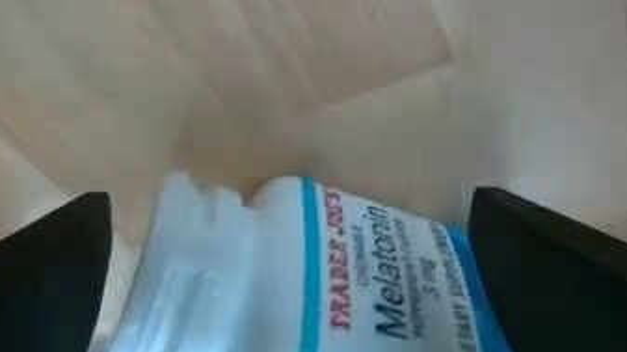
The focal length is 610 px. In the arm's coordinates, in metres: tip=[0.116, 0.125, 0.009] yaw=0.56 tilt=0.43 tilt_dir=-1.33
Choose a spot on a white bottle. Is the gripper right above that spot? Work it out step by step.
White bottle: at (304, 308)
Going straight down, the gripper lands at: (318, 143)
Error right in the picture ≈ 0.001 m
Error up in the picture ≈ -0.009 m
Picture right, in the arm's axes = (cos(yaw), sin(yaw)) = (cos(0.56), sin(0.56)) = (0.847, 0.531)
Picture up, in the arm's axes = (-sin(yaw), cos(yaw)) = (-0.531, 0.847)
Move = error right × picture right + error up × picture up = 0.001 × (0.847, 0.531) + (-0.009) × (-0.531, 0.847) = (0.006, -0.007) m
Goal = tip + move = (0.116, 0.125) + (0.006, -0.007) = (0.122, 0.118) m
Length of the move = √(0.006² + (-0.007)²) = 0.009 m
Lined up (within 0.02 m)? 0.009 < 0.02, so yes
